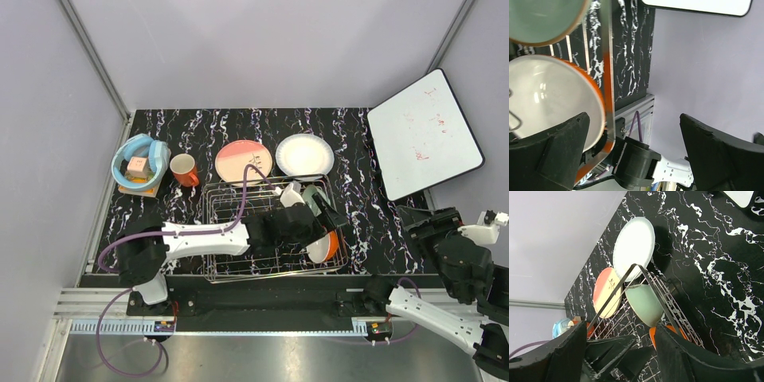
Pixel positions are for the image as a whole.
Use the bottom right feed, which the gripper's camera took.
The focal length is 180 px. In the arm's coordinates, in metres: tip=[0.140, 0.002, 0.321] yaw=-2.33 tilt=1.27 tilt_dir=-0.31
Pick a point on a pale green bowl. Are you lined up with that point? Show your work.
Pale green bowl: at (645, 302)
Going straight down, the gripper lands at: (762, 329)
Offset right in the image ≈ -0.175 m
Offset up in the image ≈ 0.067 m
Image right, in the arm's axes = (cos(yaw), sin(yaw)) = (cos(-2.33), sin(-2.33)) = (-0.688, -0.725)
Image up, in the arm's axes = (-sin(yaw), cos(yaw)) = (0.725, -0.688)
Move = offset right × image right + offset up × image up = -0.175 × (-0.688, -0.725) + 0.067 × (0.725, -0.688) = (0.169, 0.081) m
New position = tip + move = (0.140, 0.002) + (0.169, 0.081) = (0.309, 0.083) m
Distance to move = √(0.169² + 0.081²) = 0.187 m
Lined up (within 0.02 m)? 0.187 ≥ 0.02, so no
